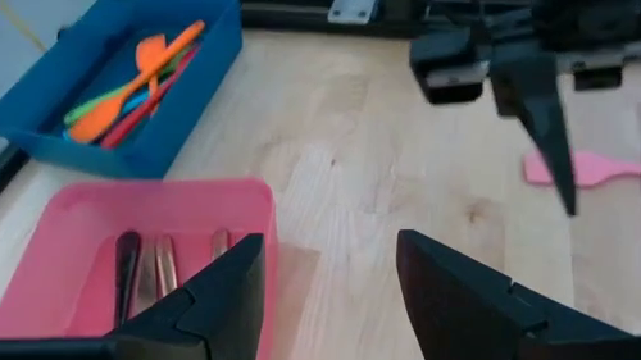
closest to lens, pixel (16, 250) or pixel (242, 310)	Pixel (242, 310)
pixel (369, 105) range from camera	0.440 m
farthest of pixel (76, 126) and pixel (162, 268)	Pixel (76, 126)
pixel (294, 224) camera range	0.365 m
pixel (172, 309) distance to camera	0.065 m
